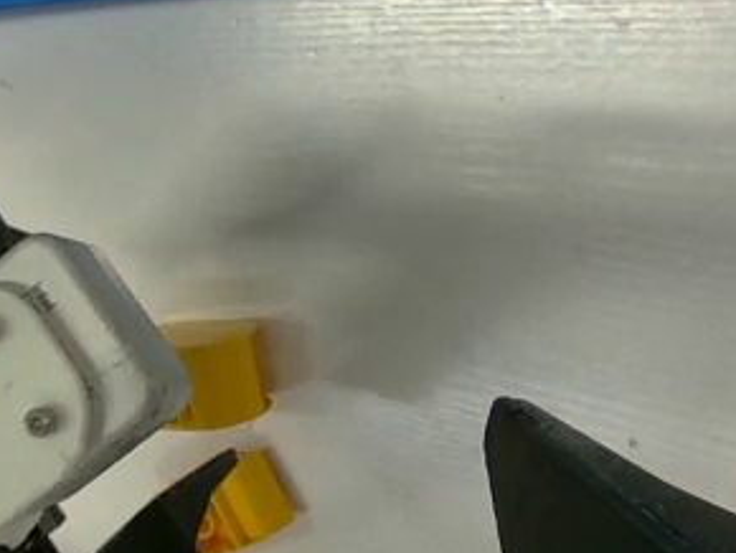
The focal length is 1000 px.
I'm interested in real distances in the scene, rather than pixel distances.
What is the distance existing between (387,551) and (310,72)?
176mm

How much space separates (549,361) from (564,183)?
57 mm

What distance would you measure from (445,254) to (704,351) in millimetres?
83

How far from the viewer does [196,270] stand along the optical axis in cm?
38.2

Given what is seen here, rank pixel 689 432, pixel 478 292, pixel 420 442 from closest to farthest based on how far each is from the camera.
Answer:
pixel 689 432 < pixel 478 292 < pixel 420 442

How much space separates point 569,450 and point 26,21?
0.342 m

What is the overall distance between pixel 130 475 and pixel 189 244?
0.380 feet

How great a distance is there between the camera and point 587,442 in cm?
12.5

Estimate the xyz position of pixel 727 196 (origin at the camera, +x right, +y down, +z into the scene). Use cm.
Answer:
(9.7, -2.2, 28.6)

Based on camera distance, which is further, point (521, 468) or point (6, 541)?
point (6, 541)

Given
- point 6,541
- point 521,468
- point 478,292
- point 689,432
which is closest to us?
point 521,468

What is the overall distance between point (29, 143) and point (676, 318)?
0.265 metres

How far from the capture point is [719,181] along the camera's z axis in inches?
11.26

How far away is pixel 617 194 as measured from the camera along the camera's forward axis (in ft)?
0.983

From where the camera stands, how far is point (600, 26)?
0.954ft

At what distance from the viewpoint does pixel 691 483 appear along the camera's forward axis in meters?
0.310

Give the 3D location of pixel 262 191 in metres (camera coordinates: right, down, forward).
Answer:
(-0.038, -0.031, 0.358)

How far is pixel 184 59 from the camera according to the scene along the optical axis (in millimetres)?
361

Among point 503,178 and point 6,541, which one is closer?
point 6,541

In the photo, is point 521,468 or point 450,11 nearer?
point 521,468

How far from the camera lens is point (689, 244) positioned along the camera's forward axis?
0.964 ft

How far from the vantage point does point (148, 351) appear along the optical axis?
17.8cm

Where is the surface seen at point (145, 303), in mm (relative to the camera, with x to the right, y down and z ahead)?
(-91, 11, 399)
